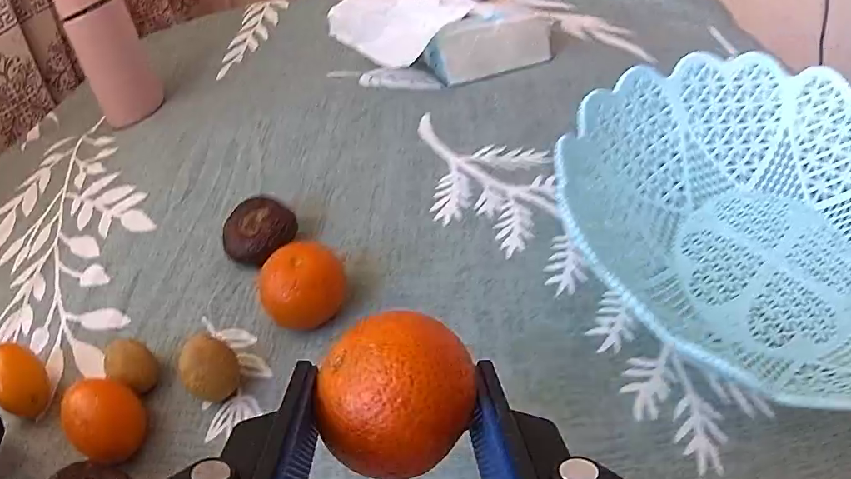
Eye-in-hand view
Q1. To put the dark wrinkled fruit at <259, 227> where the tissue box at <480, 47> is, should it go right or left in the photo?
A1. right

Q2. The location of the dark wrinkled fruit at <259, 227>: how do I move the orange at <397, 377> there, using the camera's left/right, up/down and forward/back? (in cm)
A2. left by 6.9 cm, up by 3.8 cm, forward by 15.7 cm

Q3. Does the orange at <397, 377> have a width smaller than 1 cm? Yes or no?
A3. no

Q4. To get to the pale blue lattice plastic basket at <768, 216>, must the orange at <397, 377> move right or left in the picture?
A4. right

